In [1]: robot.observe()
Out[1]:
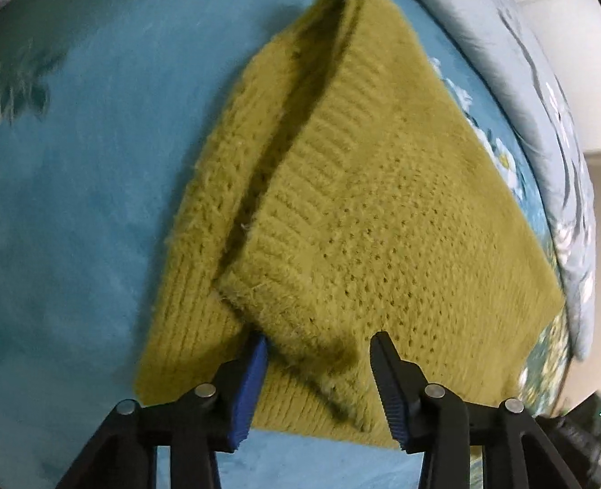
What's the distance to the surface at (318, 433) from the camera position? 5.7 inches, roughly.
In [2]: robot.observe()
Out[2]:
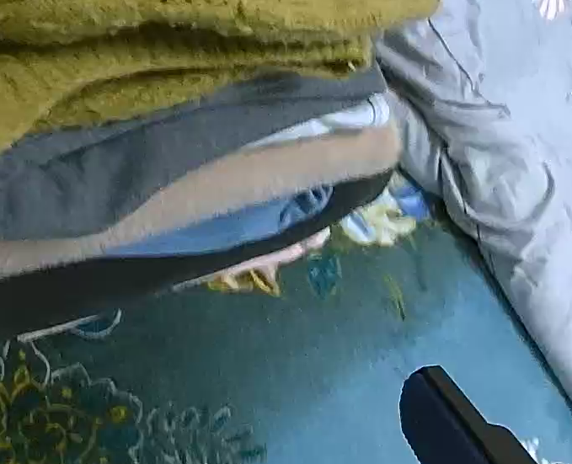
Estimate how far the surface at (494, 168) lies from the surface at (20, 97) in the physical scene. It comes to 21.2 inches.
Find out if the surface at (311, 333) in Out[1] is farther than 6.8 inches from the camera No.
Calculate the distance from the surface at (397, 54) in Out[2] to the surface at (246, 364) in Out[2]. ~15.0 inches
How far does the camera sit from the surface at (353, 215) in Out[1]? Around 5.7 inches.
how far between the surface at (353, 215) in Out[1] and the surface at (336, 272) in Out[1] Around 1.2 inches.
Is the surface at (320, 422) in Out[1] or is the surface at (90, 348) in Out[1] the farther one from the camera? The surface at (320, 422) in Out[1] is the more distant one.
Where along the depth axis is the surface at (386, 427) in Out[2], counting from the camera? About 17.0 inches from the camera.
